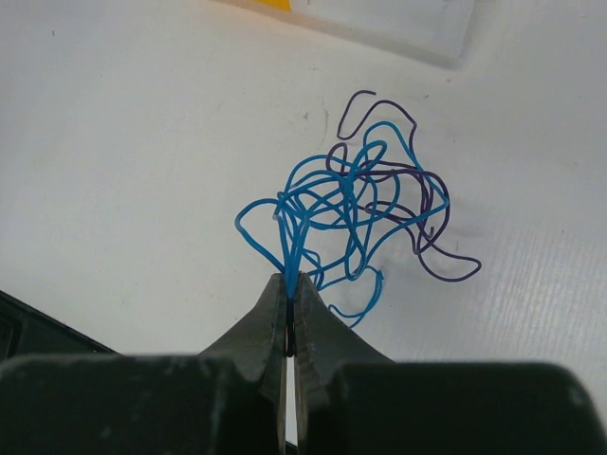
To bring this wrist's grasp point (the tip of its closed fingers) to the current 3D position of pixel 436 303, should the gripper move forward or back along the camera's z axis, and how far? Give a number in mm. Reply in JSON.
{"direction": "forward", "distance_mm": 116}

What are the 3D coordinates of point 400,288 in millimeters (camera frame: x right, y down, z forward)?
(64, 40, 274)

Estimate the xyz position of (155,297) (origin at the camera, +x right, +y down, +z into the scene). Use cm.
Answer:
(-12.8, 5.9, 34.5)

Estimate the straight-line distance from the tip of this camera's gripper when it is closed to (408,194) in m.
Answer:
0.15

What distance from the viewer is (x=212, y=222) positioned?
328 mm

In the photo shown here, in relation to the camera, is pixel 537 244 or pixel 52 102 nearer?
pixel 537 244

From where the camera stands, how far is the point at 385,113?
285 mm

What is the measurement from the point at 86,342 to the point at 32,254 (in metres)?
0.11

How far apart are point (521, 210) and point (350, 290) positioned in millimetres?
119

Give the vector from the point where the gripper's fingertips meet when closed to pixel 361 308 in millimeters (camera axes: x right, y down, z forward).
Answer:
(46, 38, 133)

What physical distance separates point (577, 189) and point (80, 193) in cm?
40.1

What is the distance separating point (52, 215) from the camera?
1.295ft

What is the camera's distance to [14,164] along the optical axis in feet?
1.38

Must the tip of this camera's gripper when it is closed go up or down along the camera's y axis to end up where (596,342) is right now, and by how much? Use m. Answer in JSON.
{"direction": "down", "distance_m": 0.048}

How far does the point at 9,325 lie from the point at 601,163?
516 mm

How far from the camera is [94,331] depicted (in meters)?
0.37

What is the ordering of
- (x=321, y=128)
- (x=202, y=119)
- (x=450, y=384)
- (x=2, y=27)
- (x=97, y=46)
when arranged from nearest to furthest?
(x=450, y=384) < (x=321, y=128) < (x=202, y=119) < (x=97, y=46) < (x=2, y=27)

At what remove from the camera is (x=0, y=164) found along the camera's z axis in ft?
1.40

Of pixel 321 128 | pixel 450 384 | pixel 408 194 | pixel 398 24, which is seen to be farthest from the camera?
pixel 321 128

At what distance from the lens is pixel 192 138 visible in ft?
1.12

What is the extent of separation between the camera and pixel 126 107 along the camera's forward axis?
0.37 m

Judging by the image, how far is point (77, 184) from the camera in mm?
385

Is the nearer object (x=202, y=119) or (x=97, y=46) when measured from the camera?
(x=202, y=119)

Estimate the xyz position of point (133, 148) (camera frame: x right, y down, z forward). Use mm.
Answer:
(-155, -72, 363)

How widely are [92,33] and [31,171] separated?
15.2 centimetres

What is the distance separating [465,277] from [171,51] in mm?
303

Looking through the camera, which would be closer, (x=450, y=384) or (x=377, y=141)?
(x=450, y=384)
